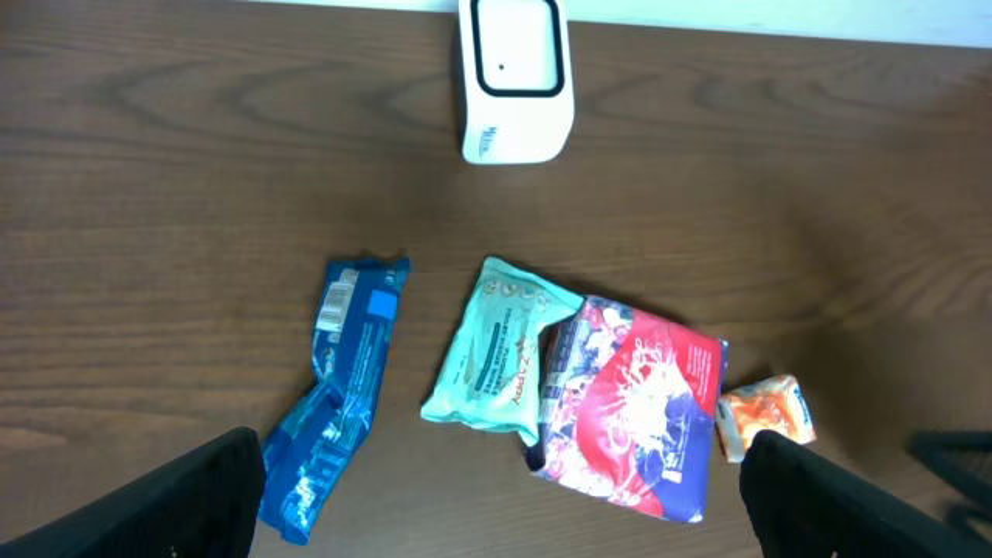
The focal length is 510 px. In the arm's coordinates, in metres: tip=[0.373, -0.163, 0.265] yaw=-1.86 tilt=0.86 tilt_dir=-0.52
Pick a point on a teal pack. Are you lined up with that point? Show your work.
Teal pack: pixel (484, 397)
Spot straight below the gripper: (394, 468)
Error right in the image: about 0.053 m
Error up in the image: about 0.045 m
Image right, in the arm's axes = (cos(yaw), sin(yaw)) = (cos(-1.86), sin(-1.86)) = (-0.285, -0.958)
Image up, in the arm's axes = (-sin(yaw), cos(yaw)) = (0.958, -0.285)
Move = error right * image right + error up * image up = 0.053 * (-0.285, -0.958) + 0.045 * (0.958, -0.285) = (0.028, -0.064) m
Target = tip + move = (0.373, -0.163) + (0.028, -0.064) = (0.401, -0.227) m
Distance to move = sqrt(0.028^2 + (-0.064)^2) = 0.070 m
Lined up (within 0.02 m)? 0.070 >= 0.02, so no
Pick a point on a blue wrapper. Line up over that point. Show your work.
Blue wrapper: pixel (315, 440)
Spot straight below the gripper: (394, 468)
Error right in the image: about -0.050 m
Error up in the image: about 0.014 m
Image right, in the arm's axes = (cos(yaw), sin(yaw)) = (cos(-1.86), sin(-1.86)) = (-0.285, -0.958)
Image up, in the arm's axes = (-sin(yaw), cos(yaw)) = (0.958, -0.285)
Move = error right * image right + error up * image up = -0.050 * (-0.285, -0.958) + 0.014 * (0.958, -0.285) = (0.028, 0.044) m
Target = tip + move = (0.373, -0.163) + (0.028, 0.044) = (0.401, -0.119) m
Distance to move = sqrt(0.028^2 + 0.044^2) = 0.052 m
Lined up before the move (within 0.02 m)? 0.052 >= 0.02, so no
